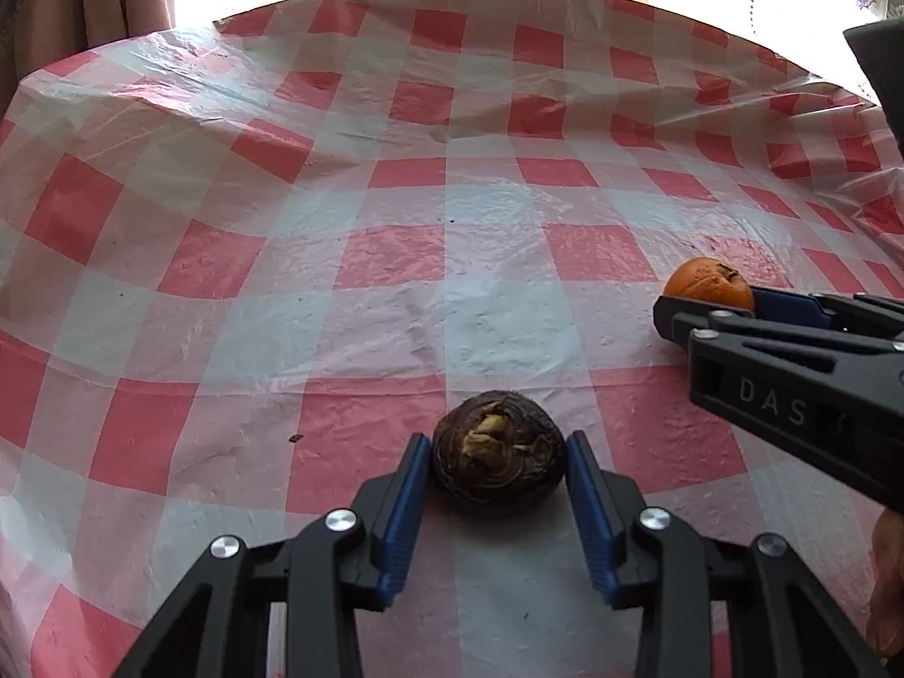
Compute the depth of the red-and-white checked plastic cloth at (322, 220) in camera coordinates.
Answer:
From where the picture was taken, the red-and-white checked plastic cloth at (322, 220) is about 0.229m away.
For my lab report, what is the width of the dark wrinkled fruit at (500, 452)?
Answer:
In reality, the dark wrinkled fruit at (500, 452) is 0.038m wide.
what depth is the dark wrinkled fruit at (500, 452) at
Answer:
The dark wrinkled fruit at (500, 452) has a depth from the camera of 0.109m.
